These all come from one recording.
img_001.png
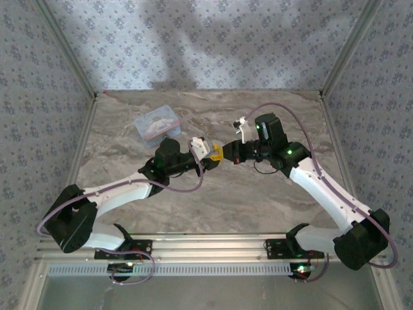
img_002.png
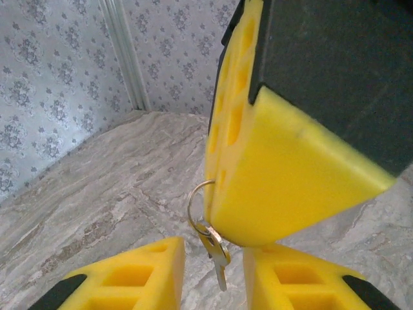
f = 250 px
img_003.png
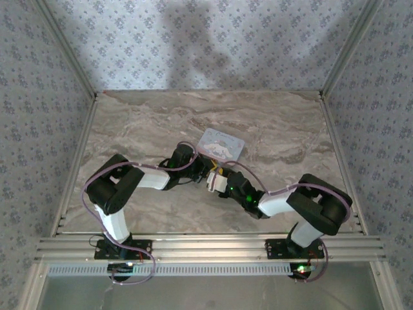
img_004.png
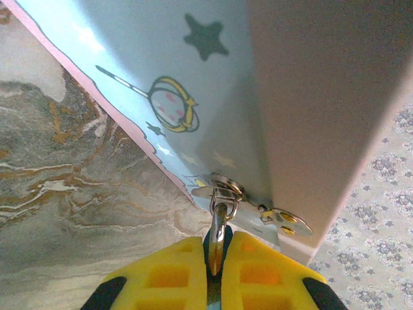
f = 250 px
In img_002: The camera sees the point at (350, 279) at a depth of 6cm.
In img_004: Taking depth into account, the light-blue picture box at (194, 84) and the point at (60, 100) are 4cm apart.
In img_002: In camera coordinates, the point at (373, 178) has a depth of 4cm.
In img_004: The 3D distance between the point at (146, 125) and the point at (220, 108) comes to 4cm.
